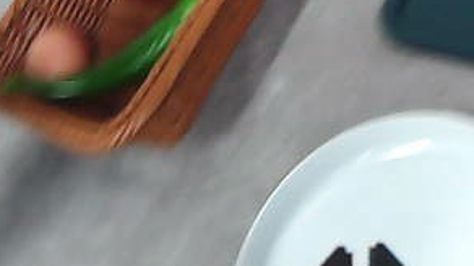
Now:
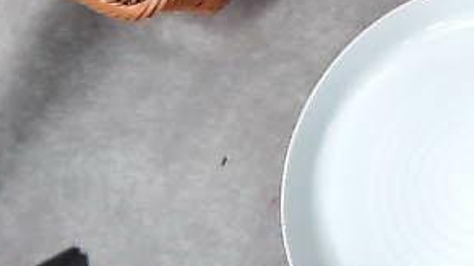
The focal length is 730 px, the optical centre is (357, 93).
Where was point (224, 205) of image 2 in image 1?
out of view
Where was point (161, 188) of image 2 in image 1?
out of view
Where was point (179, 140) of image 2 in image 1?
[135, 264]
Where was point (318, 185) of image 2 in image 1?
out of view
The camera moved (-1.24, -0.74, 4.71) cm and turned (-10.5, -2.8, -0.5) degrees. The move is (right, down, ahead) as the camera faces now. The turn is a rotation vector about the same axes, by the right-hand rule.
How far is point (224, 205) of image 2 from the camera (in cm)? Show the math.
In image 1: out of view, so can't triangulate
Depth ~ 38.9 cm
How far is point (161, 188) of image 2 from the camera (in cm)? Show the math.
In image 1: out of view, so can't triangulate
Depth ~ 41.5 cm
